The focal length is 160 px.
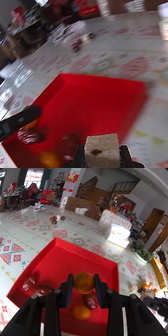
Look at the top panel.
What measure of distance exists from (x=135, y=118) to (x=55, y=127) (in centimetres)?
16.4

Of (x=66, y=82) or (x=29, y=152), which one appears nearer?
(x=29, y=152)

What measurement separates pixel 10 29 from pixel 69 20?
2345 millimetres

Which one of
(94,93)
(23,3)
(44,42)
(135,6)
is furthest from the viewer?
(23,3)

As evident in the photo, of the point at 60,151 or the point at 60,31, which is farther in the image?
the point at 60,31

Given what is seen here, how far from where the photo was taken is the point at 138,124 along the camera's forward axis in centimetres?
23.2

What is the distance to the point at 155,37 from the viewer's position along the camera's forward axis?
1.374 feet

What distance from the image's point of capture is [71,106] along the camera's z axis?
34.2 centimetres

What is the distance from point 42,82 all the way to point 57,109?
192mm

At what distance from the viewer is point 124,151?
10.3 centimetres

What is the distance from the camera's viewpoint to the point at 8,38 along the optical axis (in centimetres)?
412.8

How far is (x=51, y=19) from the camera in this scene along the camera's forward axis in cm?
346.4

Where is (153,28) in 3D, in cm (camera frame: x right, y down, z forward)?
(22.5, -19.4, 46.9)

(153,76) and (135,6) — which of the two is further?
(135,6)

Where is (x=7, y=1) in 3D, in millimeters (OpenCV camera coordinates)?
(-2720, -2976, 4512)

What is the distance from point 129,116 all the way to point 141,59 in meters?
0.196

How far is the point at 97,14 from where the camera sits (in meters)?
2.680

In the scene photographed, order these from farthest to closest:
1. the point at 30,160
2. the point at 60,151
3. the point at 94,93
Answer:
the point at 94,93, the point at 30,160, the point at 60,151

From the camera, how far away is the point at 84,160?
0.328ft

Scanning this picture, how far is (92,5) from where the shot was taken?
263.8 cm

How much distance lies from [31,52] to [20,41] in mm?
560

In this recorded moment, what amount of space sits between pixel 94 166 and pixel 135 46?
38.9 cm

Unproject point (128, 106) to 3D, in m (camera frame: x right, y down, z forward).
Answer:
(0.078, 0.039, 0.265)
